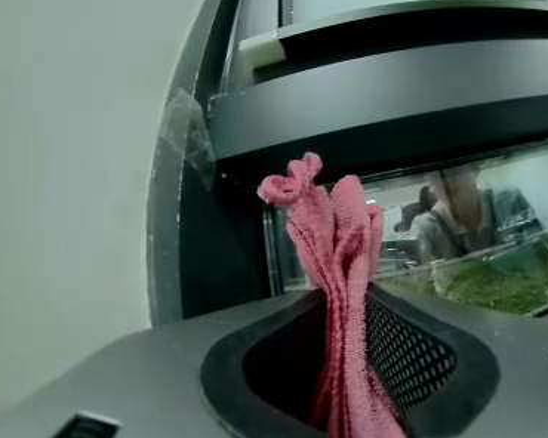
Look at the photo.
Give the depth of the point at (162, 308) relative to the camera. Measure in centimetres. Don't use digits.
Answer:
fourteen centimetres
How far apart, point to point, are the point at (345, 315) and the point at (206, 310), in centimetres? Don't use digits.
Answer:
ten centimetres
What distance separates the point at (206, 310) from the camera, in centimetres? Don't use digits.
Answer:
fifteen centimetres
